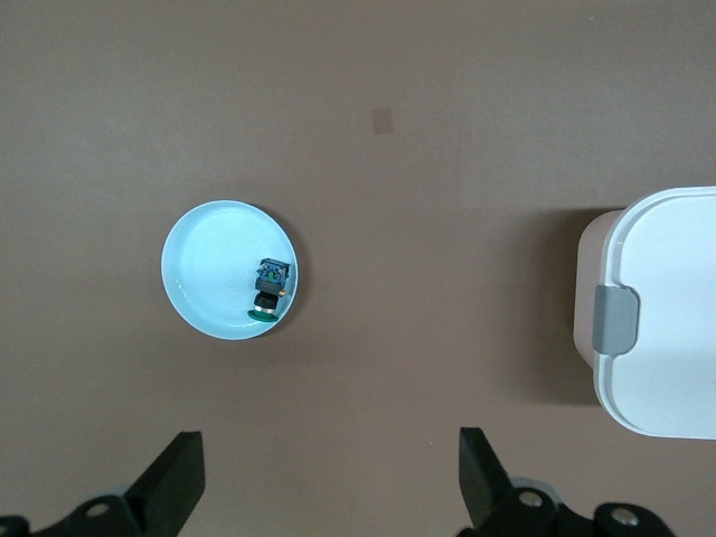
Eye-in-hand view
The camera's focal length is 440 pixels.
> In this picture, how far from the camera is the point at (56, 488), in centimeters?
66.3 centimetres
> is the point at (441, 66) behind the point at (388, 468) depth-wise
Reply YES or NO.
NO
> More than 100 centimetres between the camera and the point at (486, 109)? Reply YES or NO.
NO
